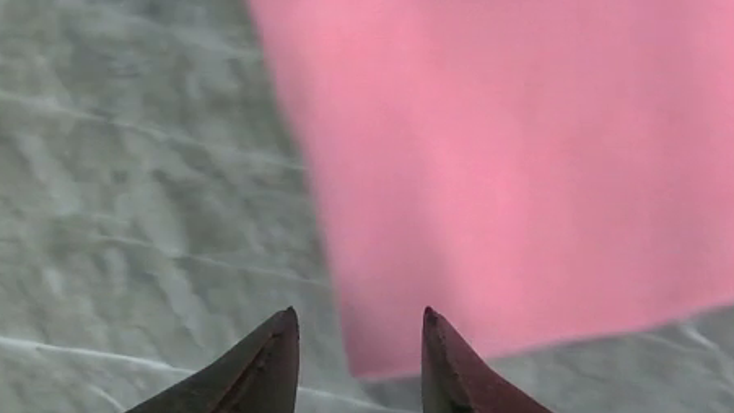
Operator: What's the spacing between the jaw tips and the pink cloth located at [583, 91]? (in millimeters) Reply in plain English.
Robot: The pink cloth located at [583, 91] is located 95 mm from the end effector's fingertips.
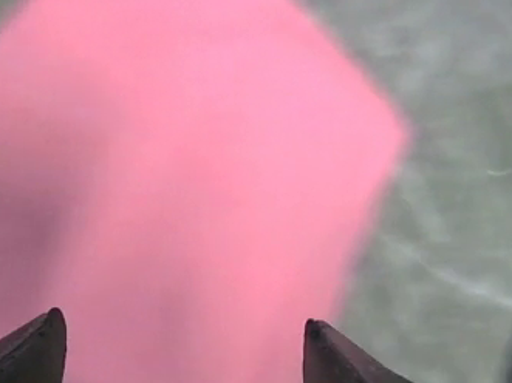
Operator: What's the spacing between the jaw tips and the pink cloth located at [158, 162]? (in millimeters) Reply in plain English.
Robot: The pink cloth located at [158, 162] is located 172 mm from the end effector's fingertips.
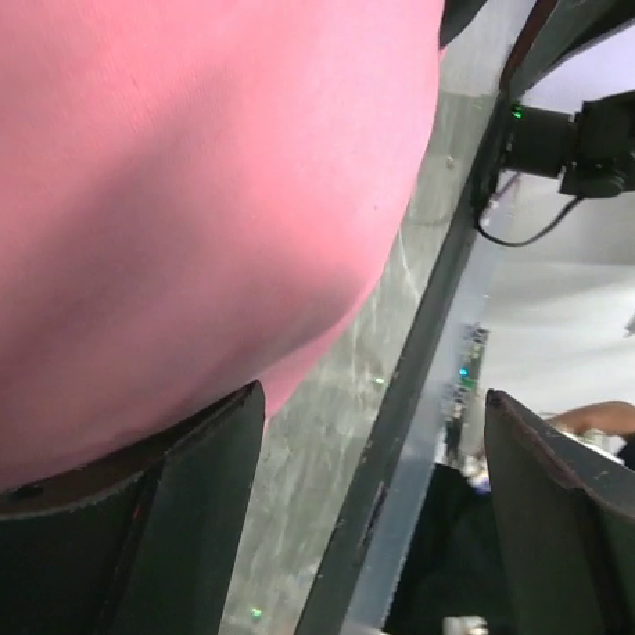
Operator: What's the spacing between the jaw tips and the pink cloth located at [147, 132]? (in millimeters) Reply in plain English.
Robot: The pink cloth located at [147, 132] is located 86 mm from the end effector's fingertips.
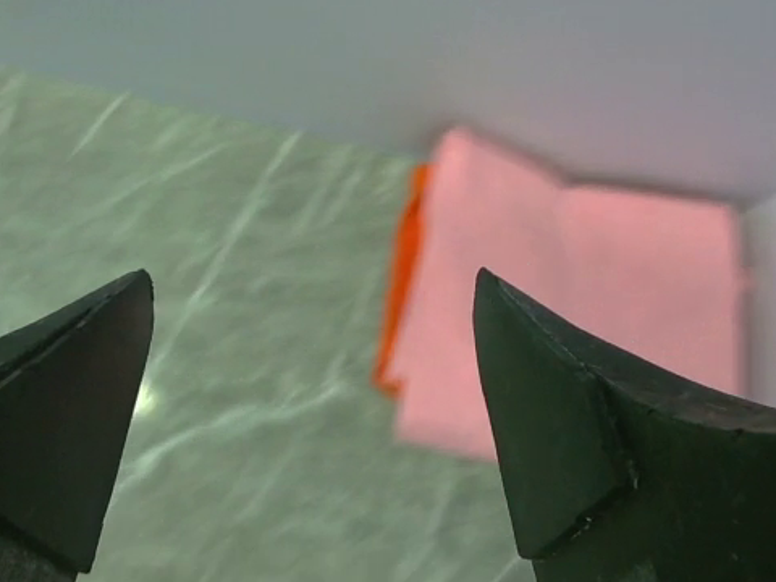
Operator: What's the spacing between the jaw tips and the pink cloth located at [637, 269]? (in millimeters) Reply in plain English.
Robot: The pink cloth located at [637, 269] is located 398 mm from the end effector's fingertips.
